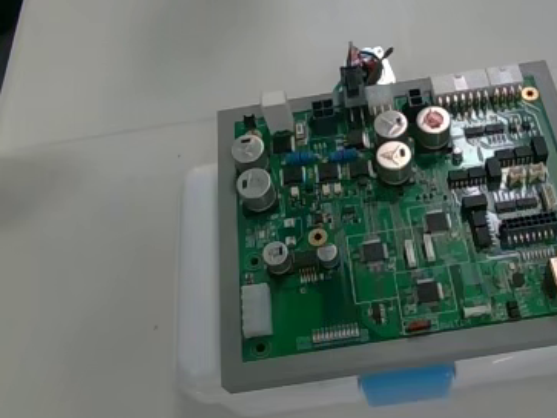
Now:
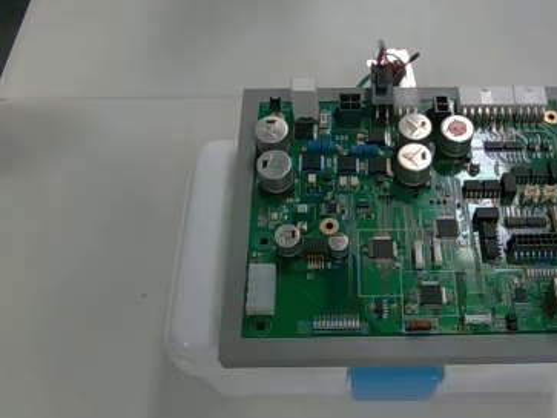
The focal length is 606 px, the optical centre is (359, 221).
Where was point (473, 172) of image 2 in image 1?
[456, 162]
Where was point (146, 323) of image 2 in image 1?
[160, 355]
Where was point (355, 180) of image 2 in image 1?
[338, 187]
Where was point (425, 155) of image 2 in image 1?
[404, 152]
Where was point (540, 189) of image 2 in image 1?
[526, 169]
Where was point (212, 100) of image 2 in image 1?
[198, 124]
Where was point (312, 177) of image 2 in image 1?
[294, 190]
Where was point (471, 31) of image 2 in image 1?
[448, 16]
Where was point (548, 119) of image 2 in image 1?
[527, 96]
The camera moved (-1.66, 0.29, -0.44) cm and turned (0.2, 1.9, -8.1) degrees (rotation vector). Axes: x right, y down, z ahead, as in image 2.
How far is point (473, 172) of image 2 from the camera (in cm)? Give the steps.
Same point in image 1: (456, 162)
Lens distortion: small
Corrected for the turn = (456, 162) rotated by (-0.2, -1.9, 8.1) degrees = (443, 177)
Parallax in x = 443 - 473 = -30 px
Pixels from centre = 443 - 359 = 84 px
Depth = (focal length * move right - pixels from centre * move ahead) / parallax = (606 * (-1.66) - 84 * (-0.44)) / (-30) = (-1005.96 - (-36.96)) / (-30) = -969 / (-30) = 32.3 cm
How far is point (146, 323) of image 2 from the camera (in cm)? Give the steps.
Same point in image 1: (160, 355)
Lens distortion: small
Corrected for the turn = (160, 355) rotated by (-0.2, -1.9, 8.1) degrees = (120, 328)
Parallax in x = 120 - 146 = -26 px
Pixels from centre = 120 - 359 = -239 px
Depth = (focal length * move right - pixels from centre * move ahead) / parallax = (606 * (-1.66) - (-239) * (-0.44)) / (-26) = (-1005.96 - 105.16) / (-26) = -1111.12 / (-26) = 42.7 cm
